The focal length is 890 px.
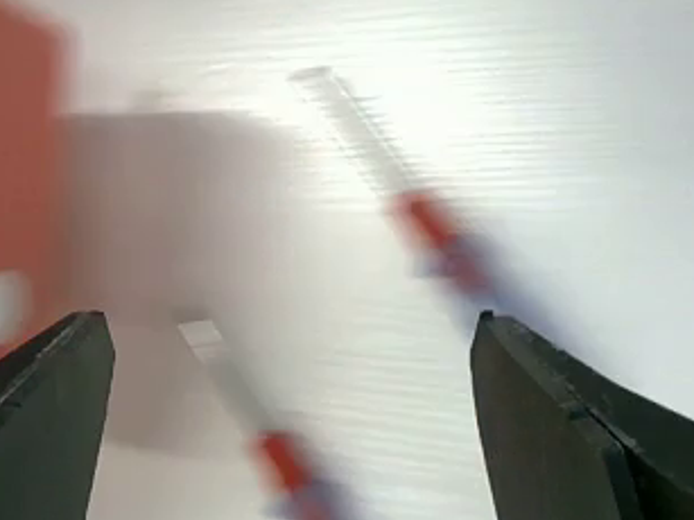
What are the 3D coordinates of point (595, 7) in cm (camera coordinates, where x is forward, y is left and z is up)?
(30.1, -8.3, 8.5)

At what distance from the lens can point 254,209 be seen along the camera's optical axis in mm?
336

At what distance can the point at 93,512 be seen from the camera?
351mm

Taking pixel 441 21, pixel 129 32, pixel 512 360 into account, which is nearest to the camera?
pixel 512 360

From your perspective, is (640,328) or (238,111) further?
(238,111)

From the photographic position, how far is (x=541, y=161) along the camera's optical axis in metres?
0.30

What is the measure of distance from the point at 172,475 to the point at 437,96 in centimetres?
17.3

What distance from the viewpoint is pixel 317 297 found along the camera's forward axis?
1.072 ft

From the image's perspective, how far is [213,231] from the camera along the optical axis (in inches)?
13.44

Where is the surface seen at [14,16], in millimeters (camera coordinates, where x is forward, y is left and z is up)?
(239, 93, 68)

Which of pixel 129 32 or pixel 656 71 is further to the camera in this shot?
pixel 129 32

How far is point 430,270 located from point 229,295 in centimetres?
7.8

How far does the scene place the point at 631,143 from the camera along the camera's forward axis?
295 millimetres

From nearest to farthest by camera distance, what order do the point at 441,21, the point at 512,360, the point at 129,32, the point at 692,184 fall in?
the point at 512,360
the point at 692,184
the point at 441,21
the point at 129,32

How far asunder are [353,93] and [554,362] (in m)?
0.22

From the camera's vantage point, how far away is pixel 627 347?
29.3cm

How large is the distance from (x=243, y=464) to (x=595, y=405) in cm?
24.7

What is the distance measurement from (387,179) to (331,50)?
0.05m

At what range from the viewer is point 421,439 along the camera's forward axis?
312 mm

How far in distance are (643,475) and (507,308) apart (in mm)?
224

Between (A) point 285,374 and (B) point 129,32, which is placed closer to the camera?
(A) point 285,374

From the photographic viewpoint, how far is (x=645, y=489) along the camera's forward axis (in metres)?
0.08

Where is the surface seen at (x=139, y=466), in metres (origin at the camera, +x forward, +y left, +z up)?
(0.346, 0.081, -0.080)
